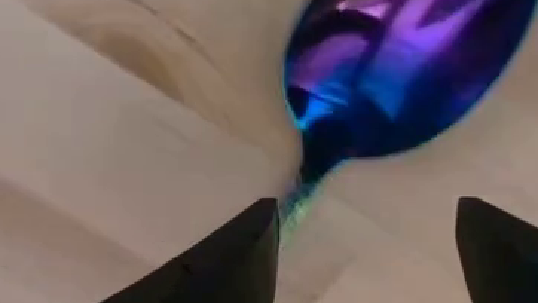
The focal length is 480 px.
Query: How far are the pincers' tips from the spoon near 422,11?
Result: 1.8 inches away.
